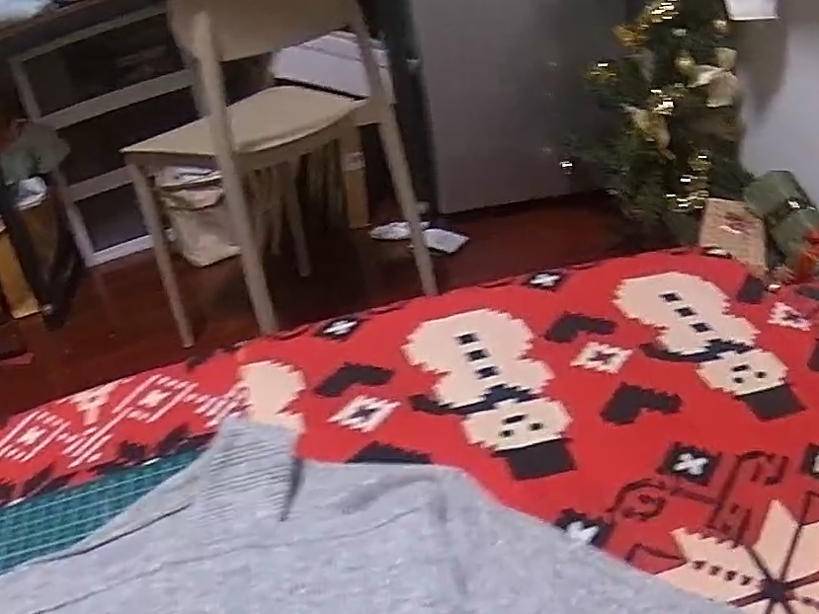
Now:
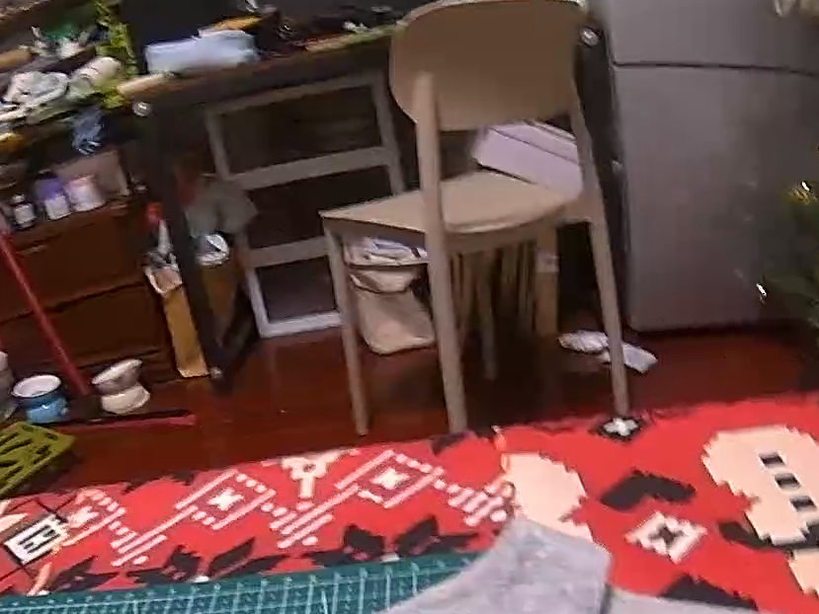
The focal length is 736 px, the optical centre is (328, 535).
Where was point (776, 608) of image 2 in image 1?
[445, 459]
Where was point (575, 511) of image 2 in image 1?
[293, 403]
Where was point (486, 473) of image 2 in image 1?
[227, 382]
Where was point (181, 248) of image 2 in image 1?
[0, 196]
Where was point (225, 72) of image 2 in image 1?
[24, 25]
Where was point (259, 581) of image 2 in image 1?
[57, 496]
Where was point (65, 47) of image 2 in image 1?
out of view
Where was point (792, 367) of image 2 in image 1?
[599, 234]
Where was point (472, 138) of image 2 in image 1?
[266, 57]
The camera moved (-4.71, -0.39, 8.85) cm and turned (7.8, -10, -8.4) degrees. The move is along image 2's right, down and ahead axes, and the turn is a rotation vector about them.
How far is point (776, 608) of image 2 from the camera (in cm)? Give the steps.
Same point in image 1: (445, 459)
Lens distortion: too large to triangulate
Depth ≈ 22.1 cm
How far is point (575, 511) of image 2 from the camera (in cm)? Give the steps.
Same point in image 1: (293, 403)
Lens distortion: too large to triangulate
Depth ≈ 28.8 cm
